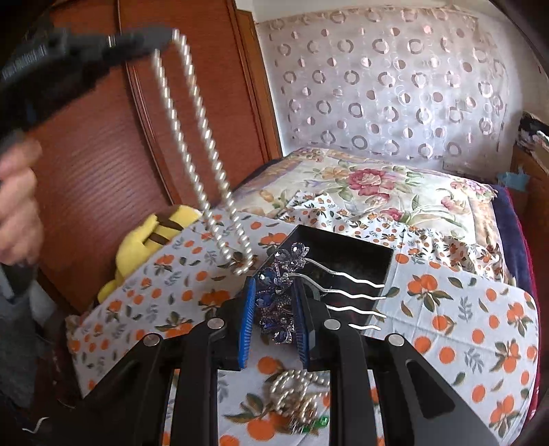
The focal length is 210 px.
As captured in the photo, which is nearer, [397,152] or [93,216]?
[93,216]

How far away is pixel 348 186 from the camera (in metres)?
0.981

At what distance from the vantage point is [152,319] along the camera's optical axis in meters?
0.258

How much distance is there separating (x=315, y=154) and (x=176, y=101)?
898mm

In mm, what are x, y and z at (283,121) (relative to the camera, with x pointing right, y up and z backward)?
(106, 1203, -2095)

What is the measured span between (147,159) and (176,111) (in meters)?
0.253

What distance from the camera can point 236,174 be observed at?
46.30 inches

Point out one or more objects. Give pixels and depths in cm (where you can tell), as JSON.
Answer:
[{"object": "pearl necklace", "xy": [202, 151]}, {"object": "black box", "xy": [347, 254], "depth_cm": 24.0}, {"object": "blue hair comb", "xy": [278, 294]}, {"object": "bed", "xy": [463, 308]}]

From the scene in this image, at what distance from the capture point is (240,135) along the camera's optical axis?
1.128m

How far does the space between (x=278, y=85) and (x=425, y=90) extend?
1451 millimetres

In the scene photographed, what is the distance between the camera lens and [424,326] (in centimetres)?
17.2

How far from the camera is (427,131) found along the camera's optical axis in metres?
1.305

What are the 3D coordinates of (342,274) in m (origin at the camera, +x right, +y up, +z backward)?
(0.083, -0.051, -0.242)

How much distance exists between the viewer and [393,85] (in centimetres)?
124.4

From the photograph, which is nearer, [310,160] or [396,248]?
[396,248]

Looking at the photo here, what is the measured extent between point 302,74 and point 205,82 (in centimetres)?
127.6

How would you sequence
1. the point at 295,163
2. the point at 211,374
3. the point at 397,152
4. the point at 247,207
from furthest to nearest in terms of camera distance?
the point at 397,152 > the point at 295,163 > the point at 247,207 > the point at 211,374

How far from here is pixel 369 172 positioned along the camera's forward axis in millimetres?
1053
